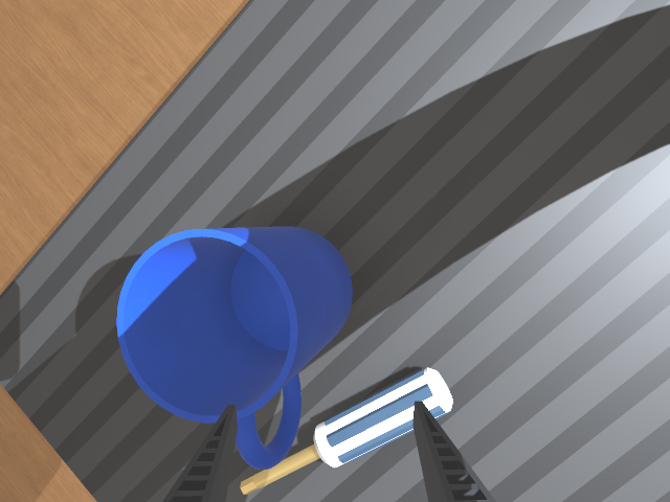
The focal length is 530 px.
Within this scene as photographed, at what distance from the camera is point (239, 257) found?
12.23 inches

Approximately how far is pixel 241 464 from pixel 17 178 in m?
1.409

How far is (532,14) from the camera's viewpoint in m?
0.273

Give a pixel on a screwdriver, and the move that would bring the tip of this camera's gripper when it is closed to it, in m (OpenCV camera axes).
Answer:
(364, 426), offset (0.019, 0.036, 0.096)

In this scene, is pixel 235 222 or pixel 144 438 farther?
pixel 144 438

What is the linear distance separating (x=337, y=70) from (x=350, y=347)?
0.518ft

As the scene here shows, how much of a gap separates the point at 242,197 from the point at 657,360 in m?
0.241

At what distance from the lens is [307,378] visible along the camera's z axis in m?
0.311

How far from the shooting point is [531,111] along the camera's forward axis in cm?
27.6

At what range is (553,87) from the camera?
273 mm

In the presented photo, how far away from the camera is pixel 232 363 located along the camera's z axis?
0.882 feet

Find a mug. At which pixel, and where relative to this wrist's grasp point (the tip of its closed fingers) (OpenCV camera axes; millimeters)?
[232, 324], offset (-56, -14, 123)

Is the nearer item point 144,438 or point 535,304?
point 535,304

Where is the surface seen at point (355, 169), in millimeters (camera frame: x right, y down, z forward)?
(12, -46, 298)

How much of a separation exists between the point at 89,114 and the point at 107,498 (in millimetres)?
1250

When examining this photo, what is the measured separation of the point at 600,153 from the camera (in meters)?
0.270

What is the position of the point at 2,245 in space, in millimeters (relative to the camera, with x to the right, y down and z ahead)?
(-917, -16, 1454)

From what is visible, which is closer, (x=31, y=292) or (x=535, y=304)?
(x=535, y=304)

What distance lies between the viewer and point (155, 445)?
33.6 centimetres
